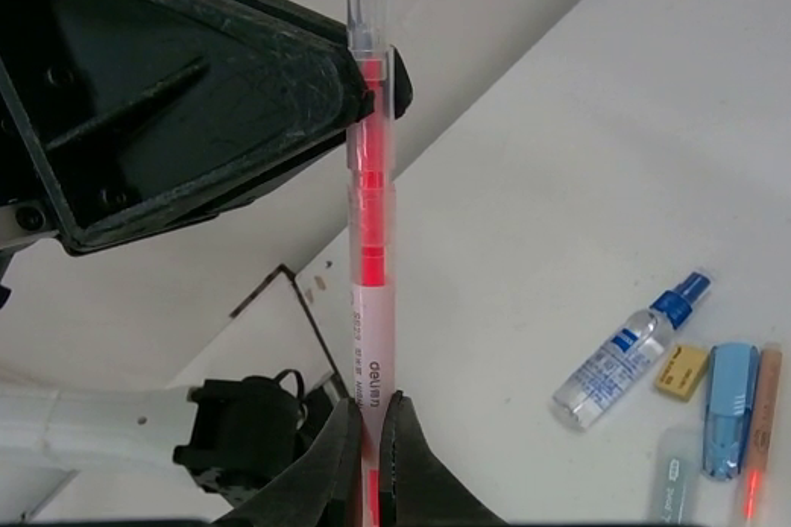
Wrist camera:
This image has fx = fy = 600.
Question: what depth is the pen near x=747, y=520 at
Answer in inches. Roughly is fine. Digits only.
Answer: 13

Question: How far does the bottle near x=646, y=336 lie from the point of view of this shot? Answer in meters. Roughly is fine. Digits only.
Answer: 0.39

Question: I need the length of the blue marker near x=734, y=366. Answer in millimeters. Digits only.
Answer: 83

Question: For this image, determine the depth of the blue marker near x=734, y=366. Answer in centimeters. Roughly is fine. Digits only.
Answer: 36

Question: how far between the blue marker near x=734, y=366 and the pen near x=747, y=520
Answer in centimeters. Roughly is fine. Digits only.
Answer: 9

